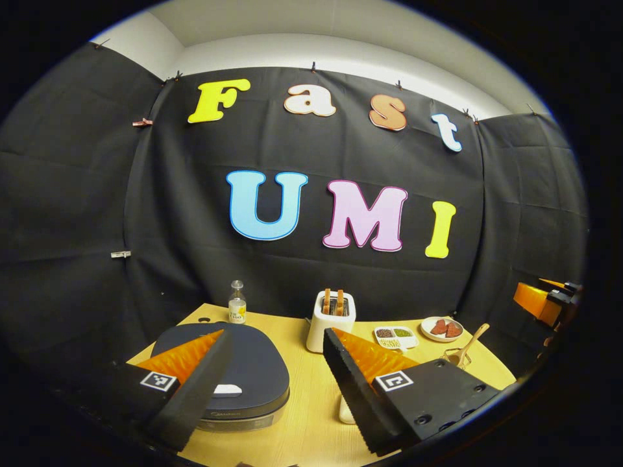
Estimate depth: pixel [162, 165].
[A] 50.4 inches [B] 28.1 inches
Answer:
B
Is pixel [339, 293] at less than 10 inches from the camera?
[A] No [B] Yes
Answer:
A
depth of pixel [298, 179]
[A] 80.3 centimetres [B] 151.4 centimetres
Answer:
A
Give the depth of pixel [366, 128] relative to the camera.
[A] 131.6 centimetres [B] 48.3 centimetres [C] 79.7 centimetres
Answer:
C
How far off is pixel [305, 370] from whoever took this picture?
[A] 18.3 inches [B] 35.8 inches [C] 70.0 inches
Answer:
A
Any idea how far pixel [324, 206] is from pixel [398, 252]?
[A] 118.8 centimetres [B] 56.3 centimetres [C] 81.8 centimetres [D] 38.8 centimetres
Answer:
D
